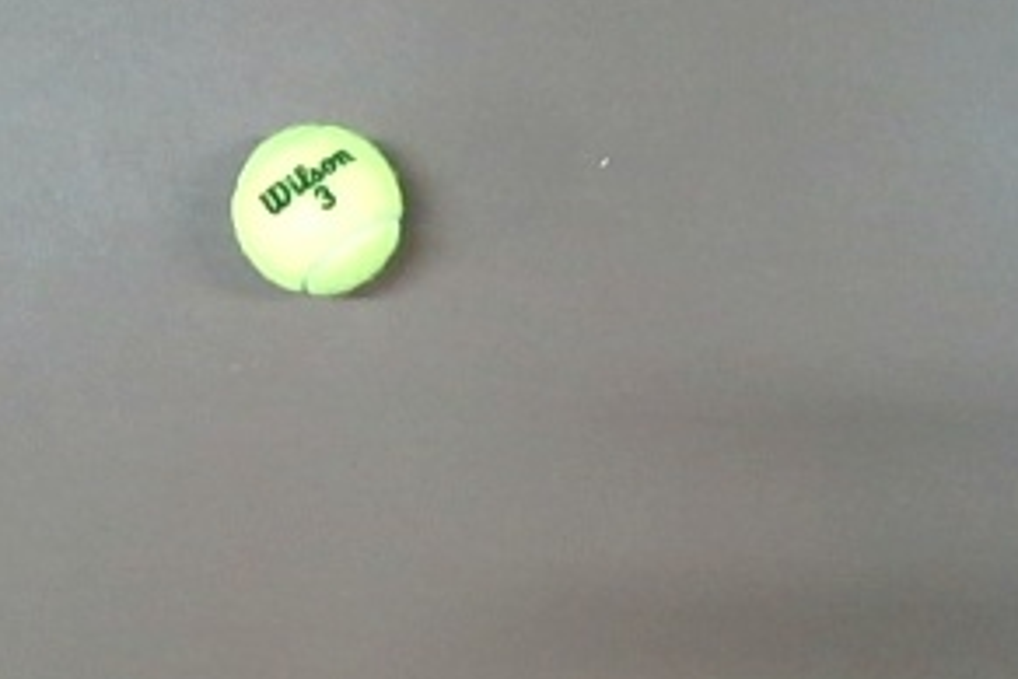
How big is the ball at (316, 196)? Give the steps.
Real size ≈ 6.6 cm
Edges: (316, 127), (316, 295)
Apparent size = 295 - 127 = 168 px
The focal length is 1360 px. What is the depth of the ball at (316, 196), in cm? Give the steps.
Distance from the camera = focal length × real size / apparent size = 1360 × 6.6 / 168 = 53.4 cm
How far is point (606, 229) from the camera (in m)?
0.591
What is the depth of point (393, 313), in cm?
59.9
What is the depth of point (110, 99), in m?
0.584
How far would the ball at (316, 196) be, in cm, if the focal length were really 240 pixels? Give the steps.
Distance from the camera = focal length × real size / apparent size = 240 × 6.6 / 168 = 9.4 cm
